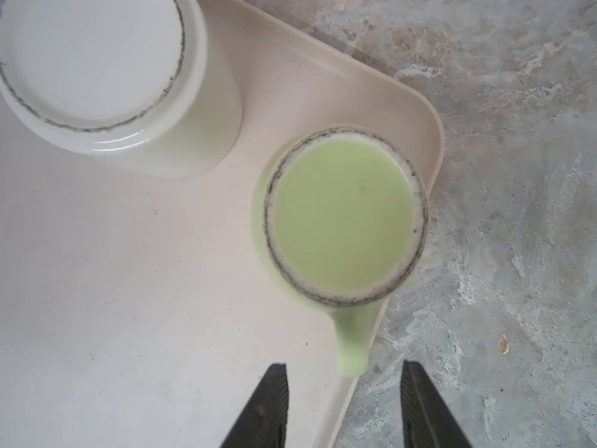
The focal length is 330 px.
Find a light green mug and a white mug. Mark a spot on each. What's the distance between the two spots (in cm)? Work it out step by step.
Light green mug: at (341, 209), depth ≈ 11.3 cm
White mug: at (116, 76), depth ≈ 13.0 cm
Difference in the image plane ≈ 9.9 cm
Depth difference = 13.0 − 11.3 = 1.7 cm
Distance = √(difference in the image plane² + depth difference²) = √(9.9² + 1.7²) = 10.0 cm
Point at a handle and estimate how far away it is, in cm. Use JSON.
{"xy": [354, 321], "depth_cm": 11.9}
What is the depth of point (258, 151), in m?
0.215
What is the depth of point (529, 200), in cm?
23.5
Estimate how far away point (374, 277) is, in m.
0.112
